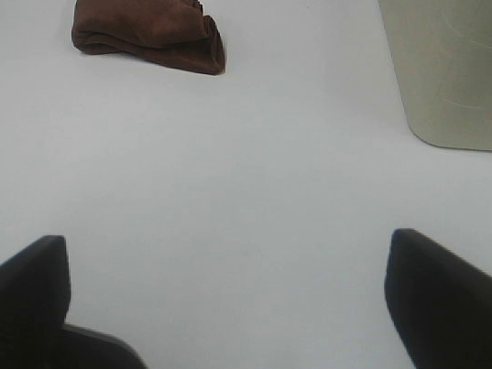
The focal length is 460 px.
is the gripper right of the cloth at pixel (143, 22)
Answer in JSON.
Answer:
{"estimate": true}
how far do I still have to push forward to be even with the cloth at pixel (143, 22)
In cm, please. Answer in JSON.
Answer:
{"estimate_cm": 43.3}
